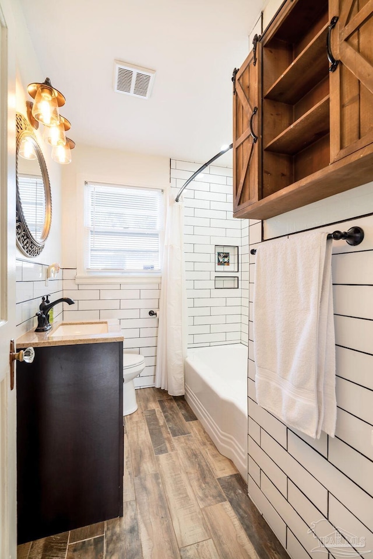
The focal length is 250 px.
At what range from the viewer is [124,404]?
7.25 ft

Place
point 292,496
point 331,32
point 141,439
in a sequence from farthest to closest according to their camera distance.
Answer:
1. point 141,439
2. point 292,496
3. point 331,32

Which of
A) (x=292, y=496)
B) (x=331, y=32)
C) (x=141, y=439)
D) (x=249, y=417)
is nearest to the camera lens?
(x=331, y=32)

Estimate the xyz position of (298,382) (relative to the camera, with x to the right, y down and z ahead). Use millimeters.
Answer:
(410, 378, 917)

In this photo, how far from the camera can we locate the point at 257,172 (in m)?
1.10

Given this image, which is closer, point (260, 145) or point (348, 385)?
point (348, 385)

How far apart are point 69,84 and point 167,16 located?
34.3 inches

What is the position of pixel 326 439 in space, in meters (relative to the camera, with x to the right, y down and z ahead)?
(0.51, 0.58, 0.91)

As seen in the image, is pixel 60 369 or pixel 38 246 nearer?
pixel 60 369

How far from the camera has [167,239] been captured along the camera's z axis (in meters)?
2.67

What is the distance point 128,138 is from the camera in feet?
8.10

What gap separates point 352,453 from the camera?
0.81 metres

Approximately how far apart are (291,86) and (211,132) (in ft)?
4.71

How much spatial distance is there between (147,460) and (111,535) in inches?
19.6

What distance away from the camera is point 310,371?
880 millimetres

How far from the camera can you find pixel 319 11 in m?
0.99

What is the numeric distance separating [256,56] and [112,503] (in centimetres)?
228

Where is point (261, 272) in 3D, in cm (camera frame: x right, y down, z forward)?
(36, -3, 118)

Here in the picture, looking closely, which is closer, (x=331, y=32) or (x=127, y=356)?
(x=331, y=32)

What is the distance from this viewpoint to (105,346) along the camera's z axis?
1290mm

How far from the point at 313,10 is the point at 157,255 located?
2.21 meters

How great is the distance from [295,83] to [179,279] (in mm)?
1846

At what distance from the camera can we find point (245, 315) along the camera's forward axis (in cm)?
302
